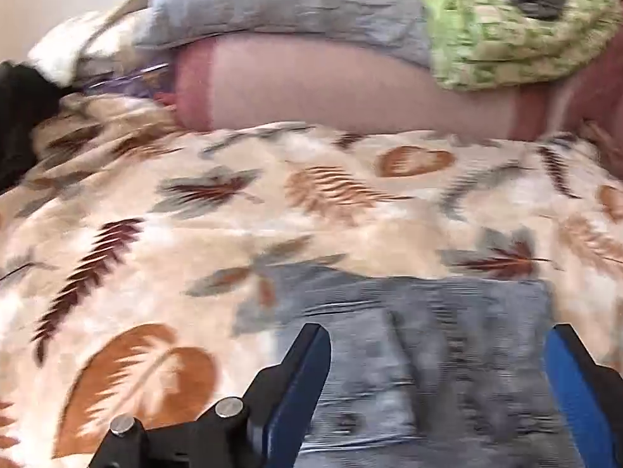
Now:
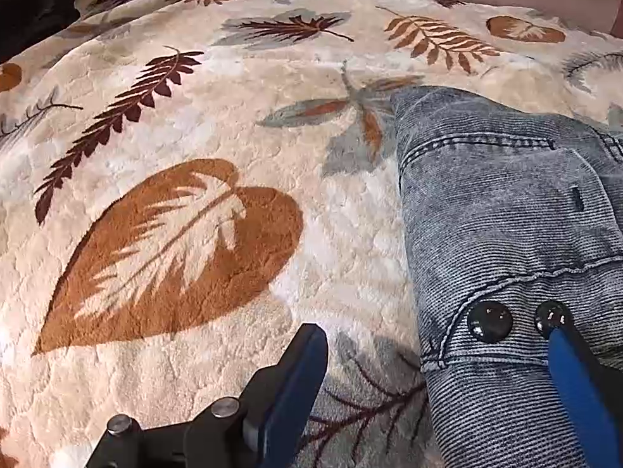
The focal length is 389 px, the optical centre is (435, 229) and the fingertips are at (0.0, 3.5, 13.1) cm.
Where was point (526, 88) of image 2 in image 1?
[393, 237]
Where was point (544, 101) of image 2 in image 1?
[409, 245]
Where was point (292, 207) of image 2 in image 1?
[212, 362]
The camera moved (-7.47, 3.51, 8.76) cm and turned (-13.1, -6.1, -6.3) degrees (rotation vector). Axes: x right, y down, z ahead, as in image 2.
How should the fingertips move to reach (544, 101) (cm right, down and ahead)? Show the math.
In image 1: (409, 245)
Lens distortion: too large to triangulate
Depth ≈ 31.6 cm
Right of the camera ≈ 9.5 cm
Down from the camera ≈ -11.1 cm
From the fingertips = (right, down, depth) - fingertips = (9.5, -11.1, 31.6) - (0.0, 3.5, 13.1) = (9.5, -14.6, 18.5) cm
If I closed now, would that point be between the fingertips? no
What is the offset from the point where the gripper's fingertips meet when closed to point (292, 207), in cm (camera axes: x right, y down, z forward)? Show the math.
In image 1: (212, 362)
Lens distortion: too large to triangulate
Depth ≈ 19.5 cm
Right of the camera ≈ -7.5 cm
Down from the camera ≈ -1.1 cm
From the fingertips = (right, down, depth) - fingertips = (-7.5, -1.1, 19.5) - (0.0, 3.5, 13.1) = (-7.5, -4.6, 6.4) cm
If I closed now, would that point be between the fingertips? no
